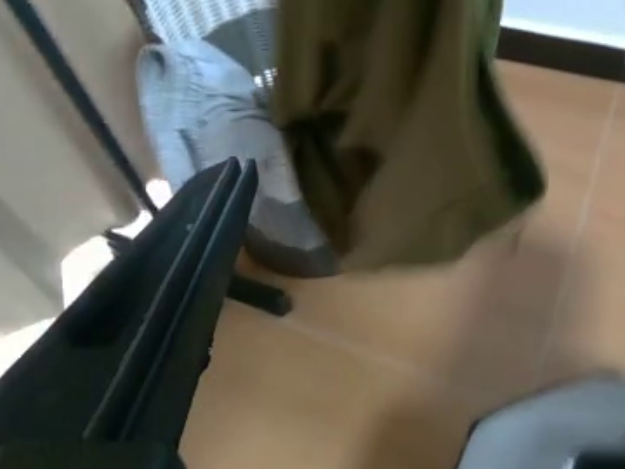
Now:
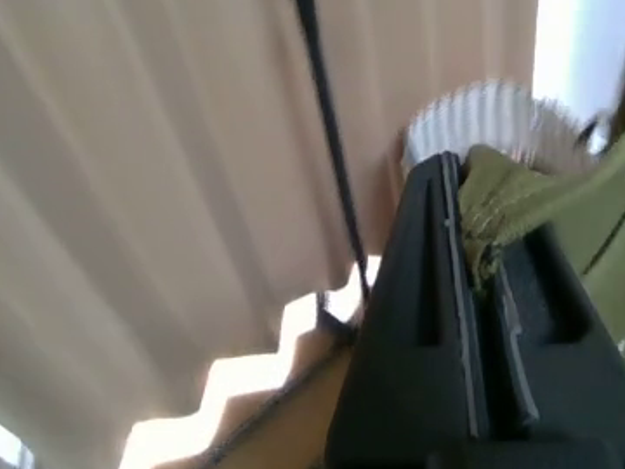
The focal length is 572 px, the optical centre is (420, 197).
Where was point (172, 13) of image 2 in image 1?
out of view
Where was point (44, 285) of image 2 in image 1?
out of view
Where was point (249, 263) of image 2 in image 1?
out of view
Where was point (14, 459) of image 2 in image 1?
out of view
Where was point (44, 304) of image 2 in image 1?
out of view
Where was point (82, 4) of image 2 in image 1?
out of view
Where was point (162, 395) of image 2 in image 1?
out of view
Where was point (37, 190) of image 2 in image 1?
out of view
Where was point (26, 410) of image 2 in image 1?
out of view
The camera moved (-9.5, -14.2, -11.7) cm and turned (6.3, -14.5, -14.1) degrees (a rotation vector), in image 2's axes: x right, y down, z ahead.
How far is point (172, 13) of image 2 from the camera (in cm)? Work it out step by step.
Same point in image 1: out of view, so can't triangulate
Depth by eye: about 78.8 cm
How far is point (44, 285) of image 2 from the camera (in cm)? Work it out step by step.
Same point in image 1: out of view, so can't triangulate
Depth by eye: about 80.1 cm
